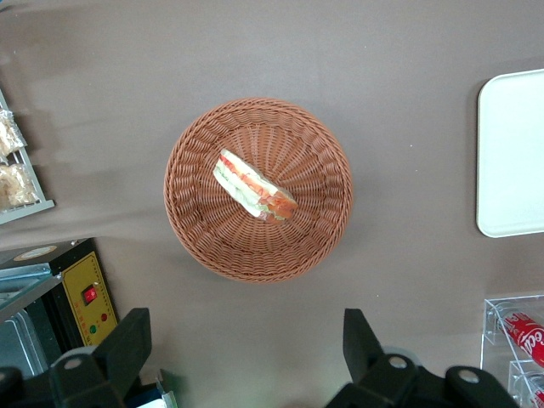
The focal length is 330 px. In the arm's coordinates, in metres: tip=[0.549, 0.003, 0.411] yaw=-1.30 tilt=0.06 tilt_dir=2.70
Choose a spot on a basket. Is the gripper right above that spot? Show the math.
Basket: pixel (273, 133)
Going straight down, the gripper lands at: (272, 201)
Error right in the picture ≈ -0.003 m
Error up in the picture ≈ 0.090 m
Picture right, in the arm's axes = (cos(yaw), sin(yaw)) = (cos(-1.30), sin(-1.30)) = (0.267, -0.964)
Picture up, in the arm's axes = (-sin(yaw), cos(yaw)) = (0.964, 0.267)
Move = error right × picture right + error up × picture up = -0.003 × (0.267, -0.964) + 0.090 × (0.964, 0.267) = (0.086, 0.027) m
Goal = tip + move = (0.549, 0.003) + (0.086, 0.027) = (0.635, 0.030) m
Distance to move = √(0.086² + 0.027²) = 0.090 m
Lined up (within 0.02 m)? 0.090 ≥ 0.02, so no
